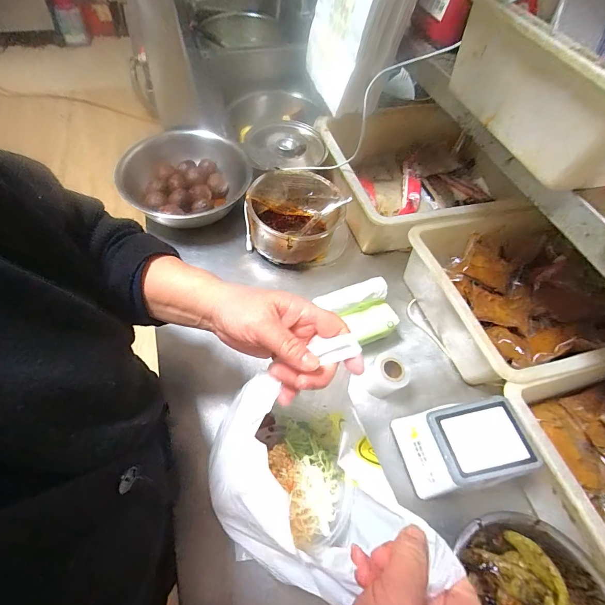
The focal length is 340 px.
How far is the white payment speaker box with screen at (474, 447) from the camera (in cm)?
45.0
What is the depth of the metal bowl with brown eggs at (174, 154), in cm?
72.3
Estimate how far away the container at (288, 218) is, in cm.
66.1
